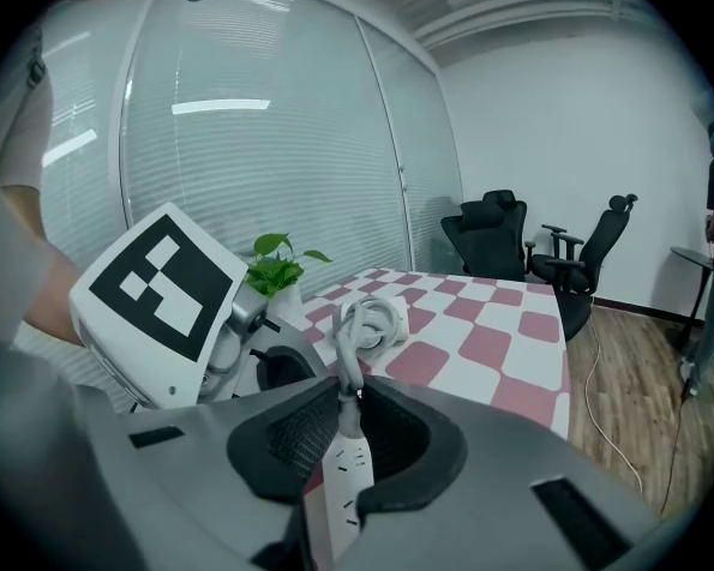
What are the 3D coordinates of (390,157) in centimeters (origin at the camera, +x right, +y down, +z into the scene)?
(16.9, -64.3, 79.0)

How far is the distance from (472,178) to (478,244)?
1033 millimetres

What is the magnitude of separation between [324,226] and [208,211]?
0.366 metres

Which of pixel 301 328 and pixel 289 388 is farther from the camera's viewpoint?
pixel 301 328

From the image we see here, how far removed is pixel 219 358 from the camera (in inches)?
3.26

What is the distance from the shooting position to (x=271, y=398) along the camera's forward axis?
0.227 feet

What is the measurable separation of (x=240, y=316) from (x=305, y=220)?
1.767 ft

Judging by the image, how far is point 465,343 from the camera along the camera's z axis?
24.3cm

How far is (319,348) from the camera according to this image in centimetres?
31.0

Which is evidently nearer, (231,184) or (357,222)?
(231,184)

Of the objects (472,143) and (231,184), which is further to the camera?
(472,143)

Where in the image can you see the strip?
(341, 463)

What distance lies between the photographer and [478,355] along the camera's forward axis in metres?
0.215

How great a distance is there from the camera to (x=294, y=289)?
15.19 inches

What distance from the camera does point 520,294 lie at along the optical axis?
31.8 cm

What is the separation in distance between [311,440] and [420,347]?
0.747ft

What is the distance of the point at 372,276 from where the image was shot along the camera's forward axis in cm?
63.2

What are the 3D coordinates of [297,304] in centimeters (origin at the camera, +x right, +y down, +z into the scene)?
(-13.8, 4.3, 40.2)
